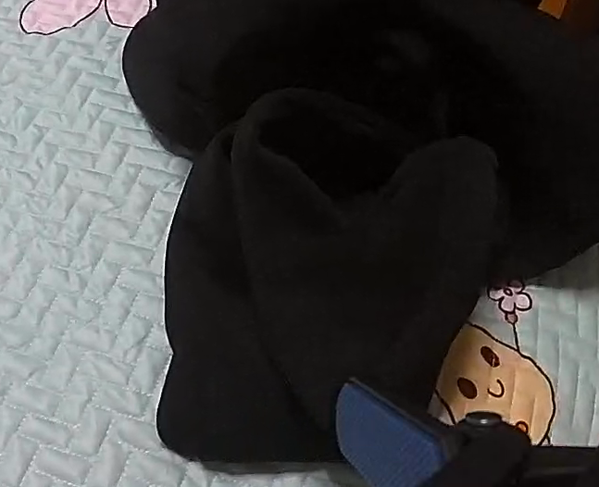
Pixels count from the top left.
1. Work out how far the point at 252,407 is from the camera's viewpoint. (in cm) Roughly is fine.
approximately 32cm
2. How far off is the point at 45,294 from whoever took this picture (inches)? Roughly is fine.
approximately 15in
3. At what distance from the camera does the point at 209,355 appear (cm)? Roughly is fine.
approximately 33cm
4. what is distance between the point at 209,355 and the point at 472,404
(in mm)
approximately 150mm
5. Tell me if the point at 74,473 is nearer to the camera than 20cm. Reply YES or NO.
NO
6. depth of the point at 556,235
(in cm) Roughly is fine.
approximately 38cm
